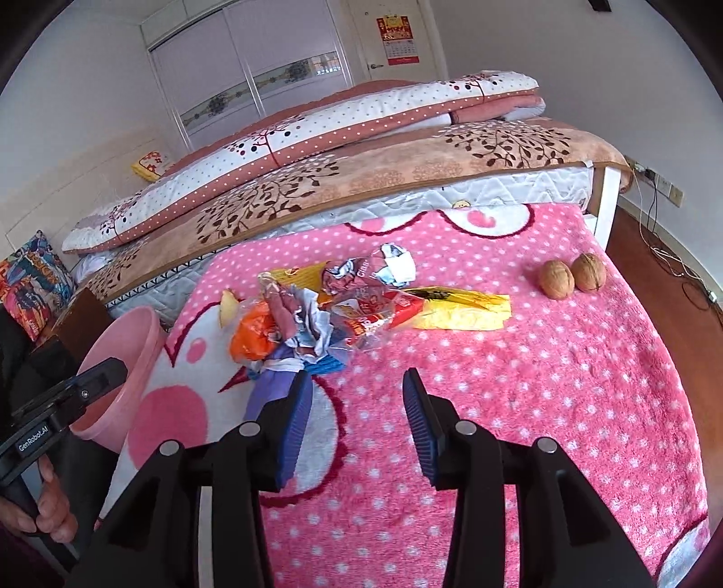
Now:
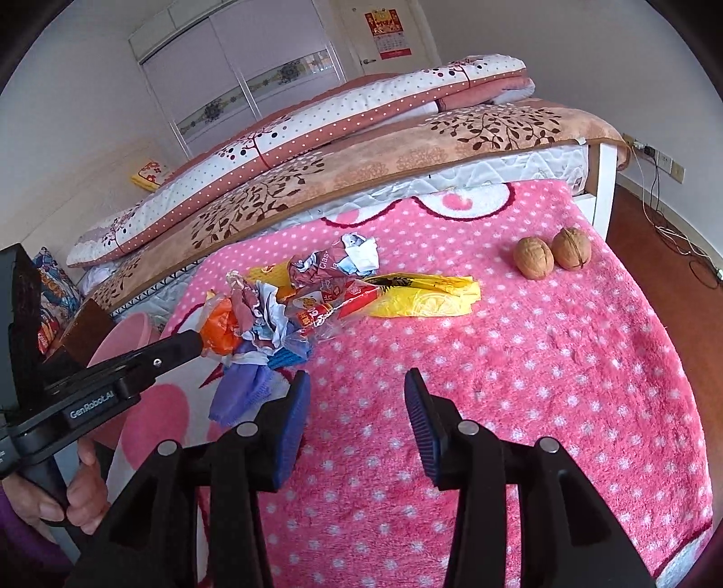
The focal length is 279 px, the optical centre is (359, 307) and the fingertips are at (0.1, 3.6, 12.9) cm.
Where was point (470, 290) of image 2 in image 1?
[504, 307]
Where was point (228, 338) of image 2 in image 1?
[262, 343]
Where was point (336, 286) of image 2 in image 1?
[373, 295]
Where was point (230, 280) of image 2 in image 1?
[263, 281]
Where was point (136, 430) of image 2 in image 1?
[143, 431]
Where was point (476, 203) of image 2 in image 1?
[499, 222]
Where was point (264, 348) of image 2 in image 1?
[305, 355]
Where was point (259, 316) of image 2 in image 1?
[299, 322]
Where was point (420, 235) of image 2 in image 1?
[447, 249]
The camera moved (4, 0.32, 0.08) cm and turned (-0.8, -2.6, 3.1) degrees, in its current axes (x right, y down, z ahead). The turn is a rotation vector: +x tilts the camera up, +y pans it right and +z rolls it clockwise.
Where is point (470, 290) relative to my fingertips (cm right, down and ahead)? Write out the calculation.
Same point in image 1: (504, 307)
Lens distortion: too large to triangulate
Depth by eye ≈ 18.0 cm
Right of the camera ≈ 7.6 cm
Down from the camera ≈ -1.1 cm
Offset = (right, down, depth) − fingertips = (7.6, -1.1, 18.0) − (0.1, 3.6, 12.9) = (7.5, -4.7, 5.1) cm
Is that point where the fingertips would close? no
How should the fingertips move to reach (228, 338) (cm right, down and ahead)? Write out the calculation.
Same point in image 1: (262, 343)
Lens distortion: too large to triangulate
Depth by eye ≈ 19.8 cm
Right of the camera ≈ -10.1 cm
Down from the camera ≈ 2.4 cm
Offset = (right, down, depth) − fingertips = (-10.1, 2.4, 19.8) − (0.1, 3.6, 12.9) = (-10.2, -1.2, 6.9) cm
Is that point where the fingertips would close? no
